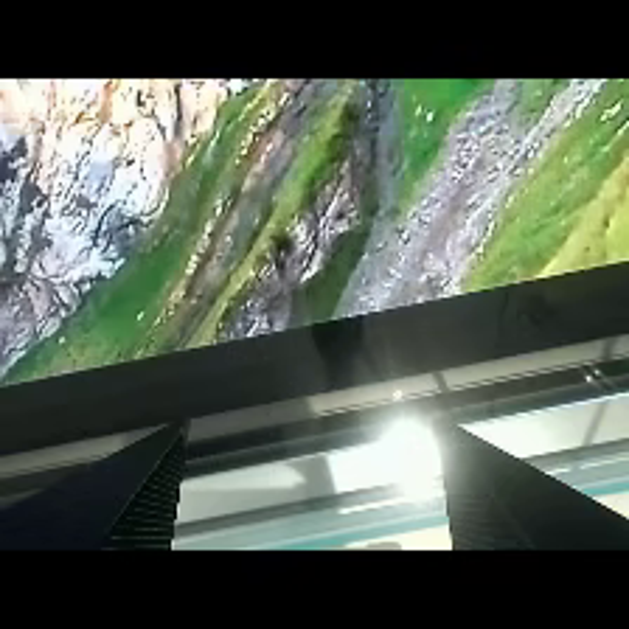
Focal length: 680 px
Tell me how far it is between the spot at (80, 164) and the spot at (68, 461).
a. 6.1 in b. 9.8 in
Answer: a
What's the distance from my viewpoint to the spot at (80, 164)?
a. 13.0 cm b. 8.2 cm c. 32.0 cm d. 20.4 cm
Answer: c
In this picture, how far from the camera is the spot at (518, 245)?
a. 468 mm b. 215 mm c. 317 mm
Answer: c
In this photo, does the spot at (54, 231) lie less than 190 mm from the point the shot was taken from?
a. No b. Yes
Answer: a
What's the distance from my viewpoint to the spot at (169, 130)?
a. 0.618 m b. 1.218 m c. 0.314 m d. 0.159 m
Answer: c
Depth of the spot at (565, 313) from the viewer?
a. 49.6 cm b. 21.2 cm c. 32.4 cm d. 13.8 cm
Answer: c
